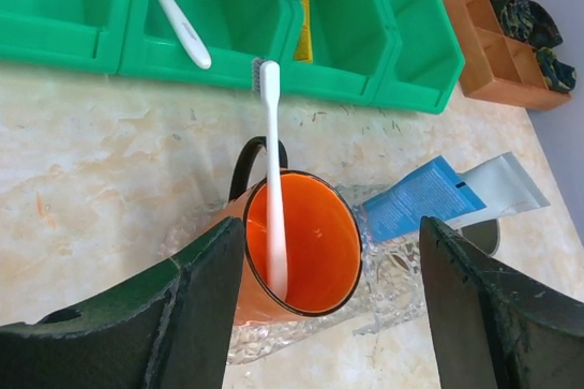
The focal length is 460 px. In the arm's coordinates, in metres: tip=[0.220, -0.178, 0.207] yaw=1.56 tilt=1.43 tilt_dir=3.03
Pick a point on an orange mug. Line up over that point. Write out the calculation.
Orange mug: at (320, 225)
Where the gripper would land: (139, 326)
Gap right in the picture ~ 0.088 m
Gap up in the picture ~ 0.068 m
Picture right, in the arm's axes = (cos(yaw), sin(yaw)) = (cos(1.56), sin(1.56)) = (0.011, 1.000)
Picture up, in the arm's axes = (-sin(yaw), cos(yaw)) = (-1.000, 0.011)
Move = gap right * picture right + gap up * picture up = 0.088 * (0.011, 1.000) + 0.068 * (-1.000, 0.011) = (-0.067, 0.089) m
Target = tip + move = (0.220, -0.178) + (-0.067, 0.089) = (0.153, -0.089) m
Distance to move = sqrt((-0.067)**2 + 0.089**2) = 0.111 m
Already lined up (within 0.02 m)? 0.111 >= 0.02, so no
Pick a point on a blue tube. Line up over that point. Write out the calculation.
Blue tube: at (431, 193)
Where the gripper would land: (139, 326)
Gap right in the picture ~ 0.123 m
Gap up in the picture ~ 0.074 m
Picture right, in the arm's axes = (cos(yaw), sin(yaw)) = (cos(1.56), sin(1.56)) = (0.011, 1.000)
Picture up, in the arm's axes = (-sin(yaw), cos(yaw)) = (-1.000, 0.011)
Move = gap right * picture right + gap up * picture up = 0.123 * (0.011, 1.000) + 0.074 * (-1.000, 0.011) = (-0.073, 0.124) m
Target = tip + move = (0.220, -0.178) + (-0.073, 0.124) = (0.147, -0.054) m
Distance to move = sqrt((-0.073)**2 + 0.124**2) = 0.144 m
Already lined up (within 0.02 m)? 0.144 >= 0.02, so no
